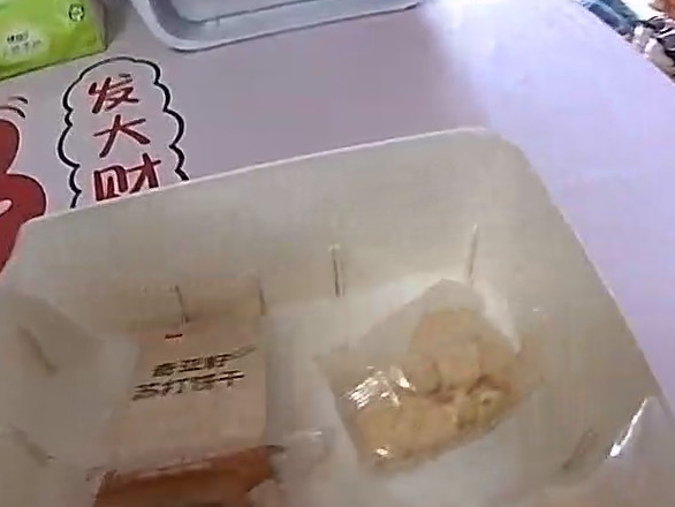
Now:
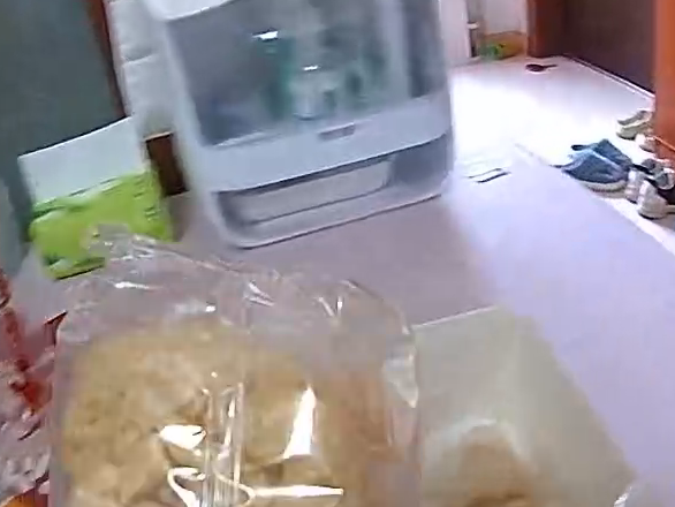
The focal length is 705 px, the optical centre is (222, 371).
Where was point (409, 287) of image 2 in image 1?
[374, 105]
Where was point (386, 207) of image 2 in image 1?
[354, 14]
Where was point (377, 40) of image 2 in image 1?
out of view
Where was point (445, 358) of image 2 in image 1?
[405, 191]
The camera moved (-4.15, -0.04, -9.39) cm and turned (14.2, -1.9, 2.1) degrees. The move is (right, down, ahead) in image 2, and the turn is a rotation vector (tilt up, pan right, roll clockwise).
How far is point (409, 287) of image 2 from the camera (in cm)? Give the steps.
Match in image 1: (374, 105)
Lens distortion: too large to triangulate
Depth by eye ≈ 55.8 cm
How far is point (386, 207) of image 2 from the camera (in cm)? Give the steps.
Match in image 1: (354, 14)
Lens distortion: too large to triangulate
Depth by eye ≈ 65.0 cm
